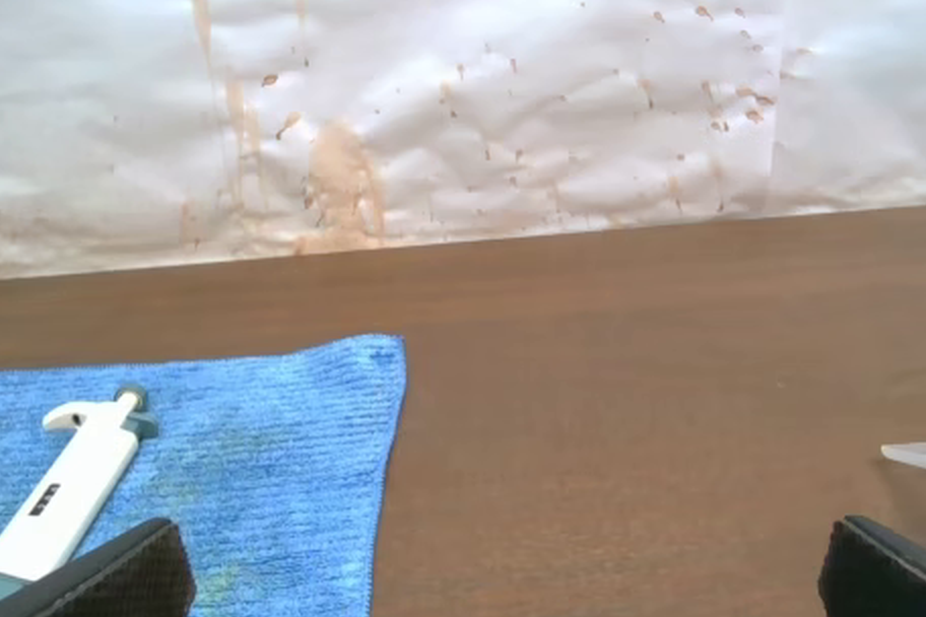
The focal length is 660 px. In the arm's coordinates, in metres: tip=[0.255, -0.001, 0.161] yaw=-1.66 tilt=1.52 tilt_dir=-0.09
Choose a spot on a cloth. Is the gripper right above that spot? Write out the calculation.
Cloth: at (279, 480)
Going straight down, the gripper lands: below the picture
Gap right in the picture: about -0.137 m
Gap up in the picture: about 0.192 m
Picture right, in the arm's axes = (cos(yaw), sin(yaw)) = (cos(-1.66), sin(-1.66)) = (-0.089, -0.996)
Picture up, in the arm's axes = (-sin(yaw), cos(yaw)) = (0.996, -0.089)
Move = gap right * picture right + gap up * picture up = -0.137 * (-0.089, -0.996) + 0.192 * (0.996, -0.089) = (0.203, 0.119) m
Goal = tip + move = (0.255, -0.001) + (0.203, 0.119) = (0.458, 0.118) m
Length of the move = sqrt(0.203^2 + 0.119^2) = 0.235 m
Lined up (within 0.02 m)? 0.235 >= 0.02, so no
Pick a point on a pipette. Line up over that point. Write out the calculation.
Pipette: at (63, 496)
Going straight down, the gripper lands: below the picture
Gap right in the picture: about -0.231 m
Gap up in the picture: about 0.158 m
Picture right, in the arm's axes = (cos(yaw), sin(yaw)) = (cos(-1.66), sin(-1.66)) = (-0.089, -0.996)
Picture up, in the arm's axes = (-sin(yaw), cos(yaw)) = (0.996, -0.089)
Move = gap right * picture right + gap up * picture up = -0.231 * (-0.089, -0.996) + 0.158 * (0.996, -0.089) = (0.178, 0.216) m
Goal = tip + move = (0.255, -0.001) + (0.178, 0.216) = (0.433, 0.215) m
Length of the move = sqrt(0.178^2 + 0.216^2) = 0.280 m
Lined up before the move (within 0.02 m)? 0.280 >= 0.02, so no
